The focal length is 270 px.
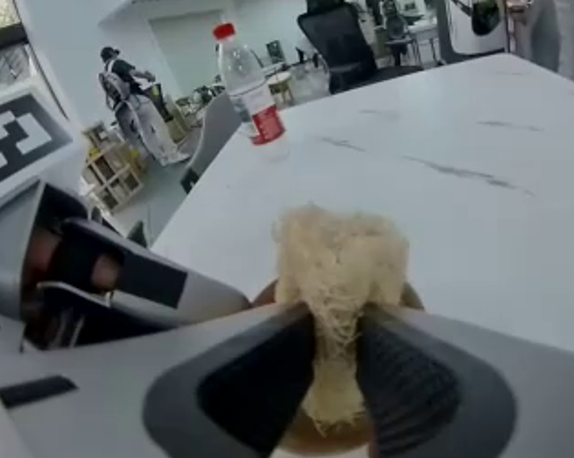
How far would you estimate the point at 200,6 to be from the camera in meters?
4.065

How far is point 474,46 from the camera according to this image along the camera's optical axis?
5.720 ft

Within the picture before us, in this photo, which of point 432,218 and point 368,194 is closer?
point 432,218

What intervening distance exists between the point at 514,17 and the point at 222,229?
5.995 ft

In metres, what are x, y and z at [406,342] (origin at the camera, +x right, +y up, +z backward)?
(0.033, -0.034, -0.075)

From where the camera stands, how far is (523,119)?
26.1 centimetres

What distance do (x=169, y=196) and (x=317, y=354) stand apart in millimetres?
2977

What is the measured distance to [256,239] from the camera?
0.322 metres

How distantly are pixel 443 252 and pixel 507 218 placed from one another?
0.227 ft

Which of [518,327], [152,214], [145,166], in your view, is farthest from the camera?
[145,166]

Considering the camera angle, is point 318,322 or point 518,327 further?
point 518,327

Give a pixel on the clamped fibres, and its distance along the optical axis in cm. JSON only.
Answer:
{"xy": [337, 261], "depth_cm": 10.7}

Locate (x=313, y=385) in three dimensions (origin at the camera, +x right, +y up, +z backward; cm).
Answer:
(0.9, -7.0, -11.9)

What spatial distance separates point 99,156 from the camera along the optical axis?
2986 millimetres

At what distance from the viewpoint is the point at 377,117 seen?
0.425 meters

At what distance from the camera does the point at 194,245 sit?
36.5cm

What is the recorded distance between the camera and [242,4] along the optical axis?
4186mm

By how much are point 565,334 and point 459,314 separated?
0.073 meters
